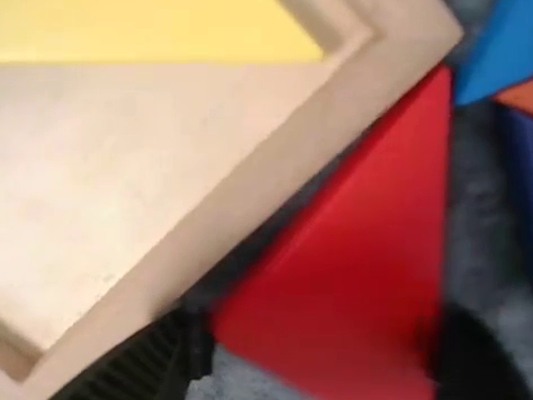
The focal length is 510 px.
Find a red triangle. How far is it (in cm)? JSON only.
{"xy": [356, 293], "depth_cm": 11.0}
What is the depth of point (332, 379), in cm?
11.8
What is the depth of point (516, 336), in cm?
11.8
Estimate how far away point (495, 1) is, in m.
0.093
